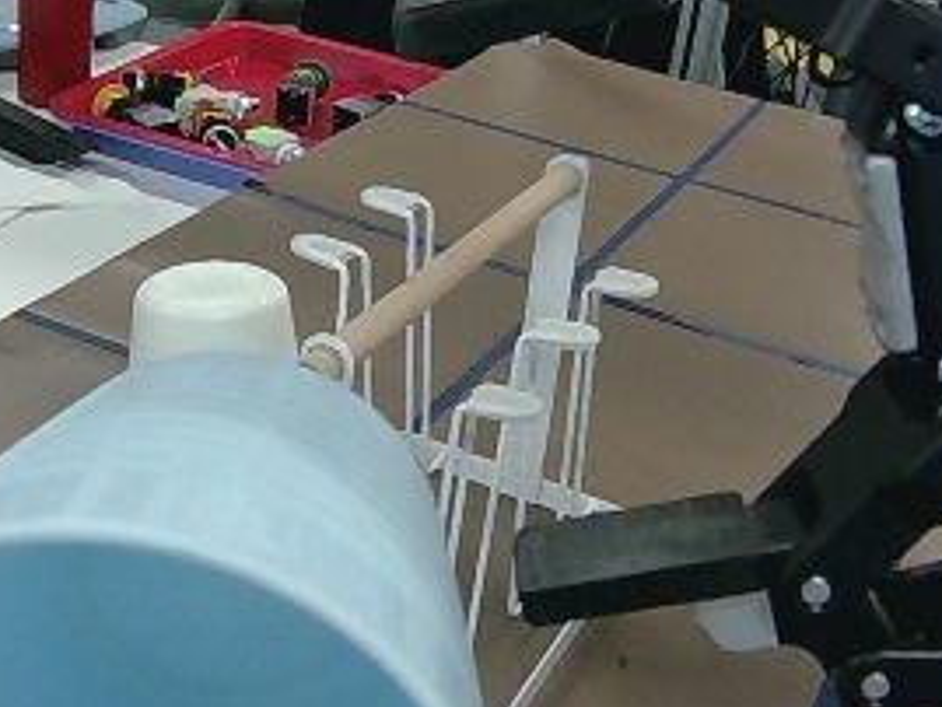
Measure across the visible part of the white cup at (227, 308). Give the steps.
True span ≈ 5.7 cm
Edges: (135, 315), (288, 305)
Span in the image = √((288 − 135)² + (315 − 305)²) = 153 px
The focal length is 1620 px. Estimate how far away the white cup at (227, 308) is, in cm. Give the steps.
Depth = focal length × true span / span in the image = 1620 × 5.7 / 153 = 60.4 cm
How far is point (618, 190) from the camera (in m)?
1.18
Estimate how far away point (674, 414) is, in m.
0.89
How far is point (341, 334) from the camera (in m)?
0.55
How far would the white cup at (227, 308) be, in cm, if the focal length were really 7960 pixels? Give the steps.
Depth = focal length × true span / span in the image = 7960 × 5.7 / 153 = 296.5 cm
